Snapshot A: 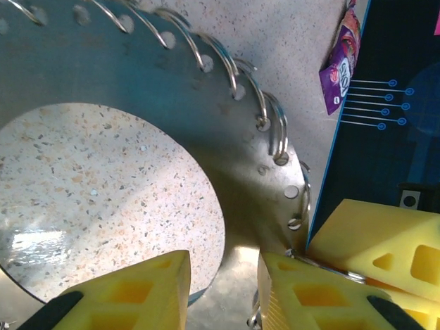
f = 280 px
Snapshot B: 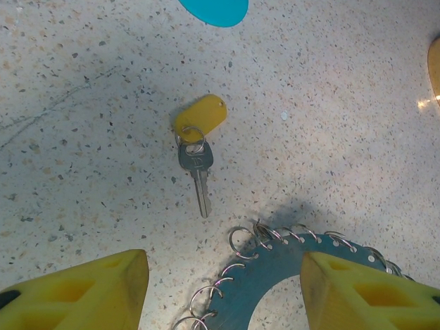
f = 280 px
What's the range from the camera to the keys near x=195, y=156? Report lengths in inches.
7.4
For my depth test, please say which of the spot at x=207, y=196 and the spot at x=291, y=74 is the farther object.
spot at x=291, y=74
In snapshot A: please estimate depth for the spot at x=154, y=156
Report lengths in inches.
7.4
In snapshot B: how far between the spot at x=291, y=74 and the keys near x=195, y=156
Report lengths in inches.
5.2
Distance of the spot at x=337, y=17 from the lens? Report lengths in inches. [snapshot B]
12.1
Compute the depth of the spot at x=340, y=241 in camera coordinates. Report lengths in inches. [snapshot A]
3.3
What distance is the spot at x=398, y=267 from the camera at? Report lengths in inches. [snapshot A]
3.1
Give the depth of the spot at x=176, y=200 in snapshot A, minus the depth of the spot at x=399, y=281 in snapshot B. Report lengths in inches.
5.8
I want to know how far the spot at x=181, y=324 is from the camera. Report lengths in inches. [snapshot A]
3.2
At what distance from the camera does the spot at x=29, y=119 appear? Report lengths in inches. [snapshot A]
4.8
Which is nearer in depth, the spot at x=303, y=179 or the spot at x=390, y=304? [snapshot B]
spot at x=390, y=304
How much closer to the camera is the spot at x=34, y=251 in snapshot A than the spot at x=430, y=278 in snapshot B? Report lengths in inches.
7.0
